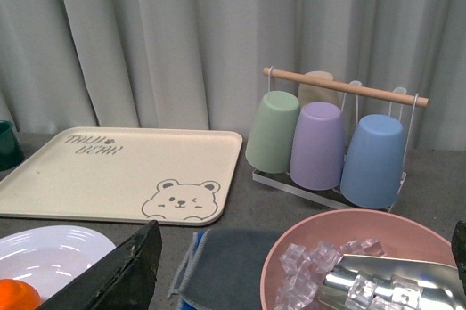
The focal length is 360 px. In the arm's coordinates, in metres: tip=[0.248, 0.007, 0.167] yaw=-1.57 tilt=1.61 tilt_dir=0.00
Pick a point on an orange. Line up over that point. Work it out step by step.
Orange: pixel (9, 297)
Where the gripper would land: below the picture
Error right in the picture: about -0.266 m
Error up in the picture: about 0.155 m
Picture right, in the arm's axes = (cos(yaw), sin(yaw)) = (cos(-1.57), sin(-1.57)) = (0.001, -1.000)
Picture up, in the arm's axes = (-sin(yaw), cos(yaw)) = (1.000, 0.001)
Move = error right * picture right + error up * picture up = -0.266 * (0.001, -1.000) + 0.155 * (1.000, 0.001) = (0.155, 0.266) m
New position = tip + move = (0.248, 0.007) + (0.155, 0.266) = (0.403, 0.273) m
Length of the move = sqrt(0.155^2 + 0.266^2) = 0.308 m
Already lined up (within 0.02 m)? 0.308 >= 0.02, so no
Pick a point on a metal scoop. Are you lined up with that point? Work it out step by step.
Metal scoop: pixel (443, 292)
Where the gripper would land: below the picture
Error right in the picture: about 0.133 m
Error up in the picture: about 0.131 m
Picture right, in the arm's axes = (cos(yaw), sin(yaw)) = (cos(-1.57), sin(-1.57)) = (0.001, -1.000)
Picture up, in the arm's axes = (-sin(yaw), cos(yaw)) = (1.000, 0.001)
Move = error right * picture right + error up * picture up = 0.133 * (0.001, -1.000) + 0.131 * (1.000, 0.001) = (0.131, -0.133) m
New position = tip + move = (0.248, 0.007) + (0.131, -0.133) = (0.379, -0.126) m
Length of the move = sqrt(0.131^2 + (-0.133)^2) = 0.187 m
Lined up (within 0.02 m)? 0.187 >= 0.02, so no
